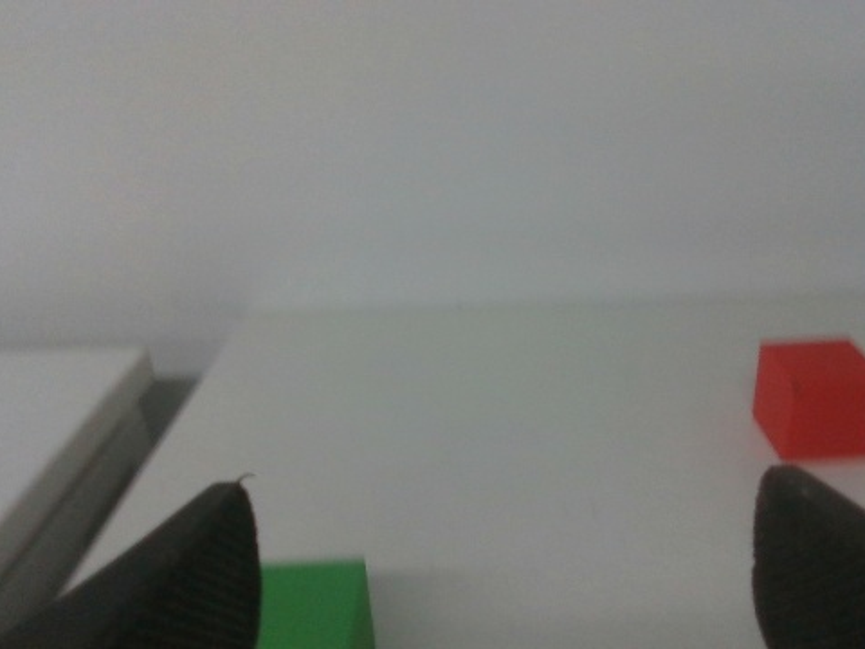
### Suppose the image is a map with north at the bottom. Is the red cube near (822, 386) north of the green cube near (318, 604)?
no

### A person stands across from the camera looking straight at it. To that person, is the red cube near (822, 386) on the right or left side of the green cube near (318, 604)?
left

### Which direction, as seen by the camera, would carry the red cube near (822, 386) away from the green cube near (318, 604) rather than toward it: right or left?
right

### A horizontal line sweeps down the photo from the top edge. Which of the red cube near (822, 386) or the green cube near (318, 604) does it touch first?
the red cube

